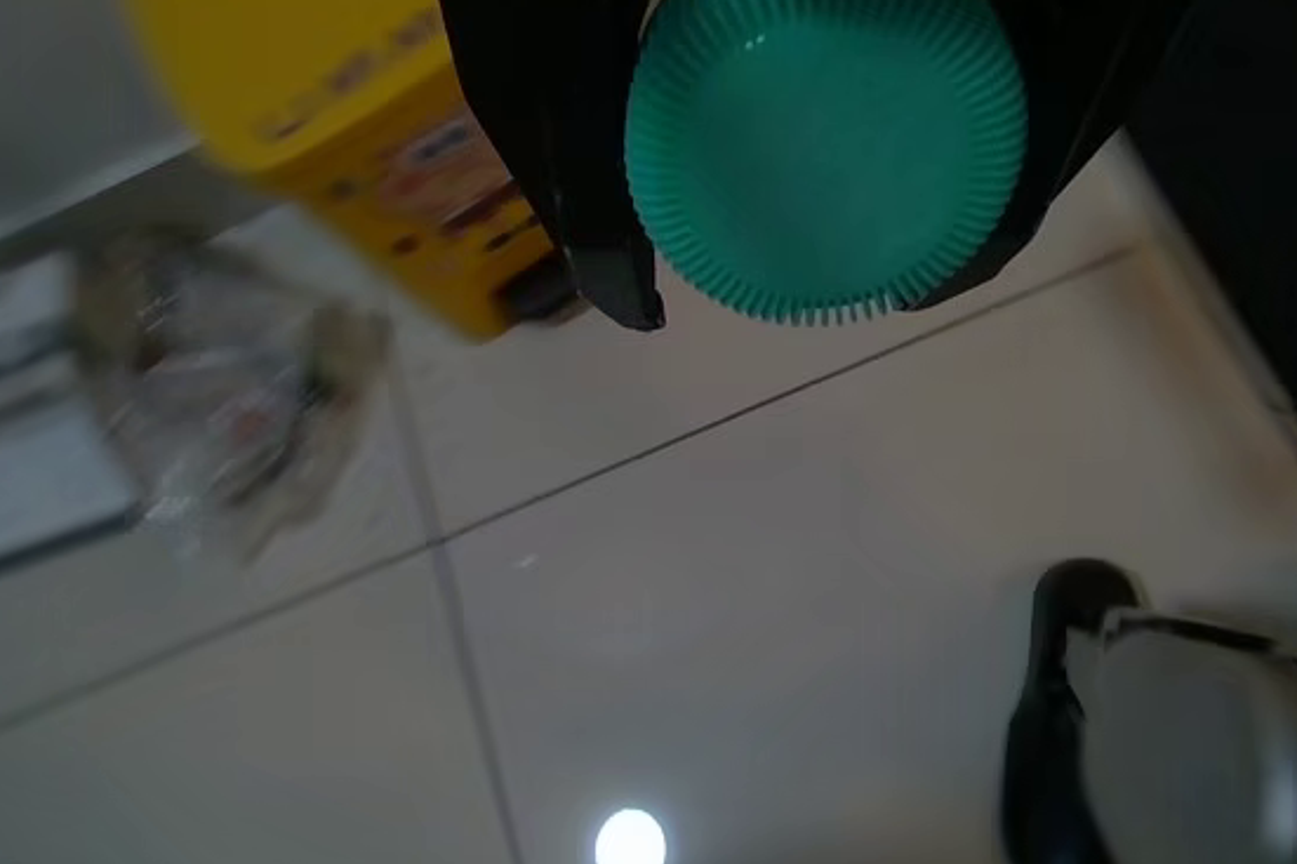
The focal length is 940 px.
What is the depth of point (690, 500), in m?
0.62
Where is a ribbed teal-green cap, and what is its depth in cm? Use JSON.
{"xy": [827, 104], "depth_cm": 6.5}
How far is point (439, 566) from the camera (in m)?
0.63
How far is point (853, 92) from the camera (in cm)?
6.5
